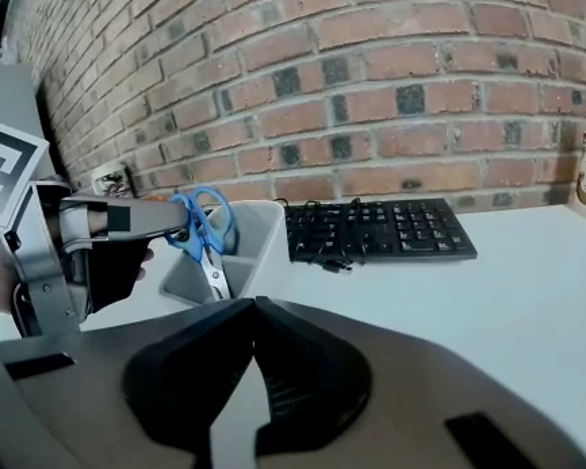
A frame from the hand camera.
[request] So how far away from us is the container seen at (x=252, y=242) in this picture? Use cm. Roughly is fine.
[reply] 24 centimeters.
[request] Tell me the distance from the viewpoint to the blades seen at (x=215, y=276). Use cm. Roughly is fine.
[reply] 18 centimeters.
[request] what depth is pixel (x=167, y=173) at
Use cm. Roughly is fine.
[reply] 40 centimeters.
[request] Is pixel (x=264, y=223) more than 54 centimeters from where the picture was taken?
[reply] Nope.
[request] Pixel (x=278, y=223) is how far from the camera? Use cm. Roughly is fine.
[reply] 18 centimeters.
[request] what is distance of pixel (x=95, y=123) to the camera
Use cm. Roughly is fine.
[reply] 37 centimeters.
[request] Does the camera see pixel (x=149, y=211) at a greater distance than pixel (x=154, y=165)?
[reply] Nope.
